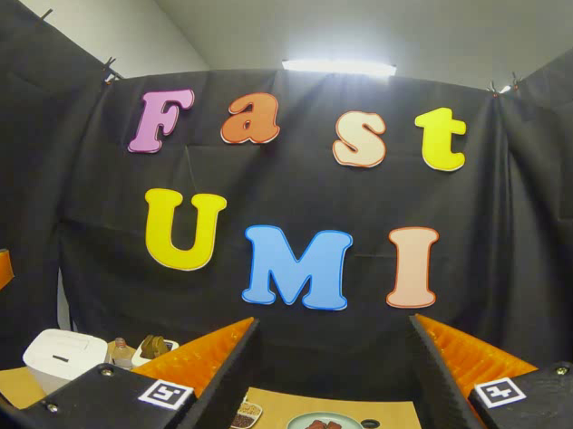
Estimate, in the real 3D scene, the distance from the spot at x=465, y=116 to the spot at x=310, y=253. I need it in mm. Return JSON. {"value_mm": 857}
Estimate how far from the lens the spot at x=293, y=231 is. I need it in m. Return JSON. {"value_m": 0.948}
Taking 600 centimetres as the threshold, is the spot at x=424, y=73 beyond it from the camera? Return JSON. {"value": false}
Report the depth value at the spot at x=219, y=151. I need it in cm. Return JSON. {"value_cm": 102.8}
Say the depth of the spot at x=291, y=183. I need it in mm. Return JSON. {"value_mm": 979}
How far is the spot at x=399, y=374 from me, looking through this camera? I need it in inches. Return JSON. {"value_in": 30.4}
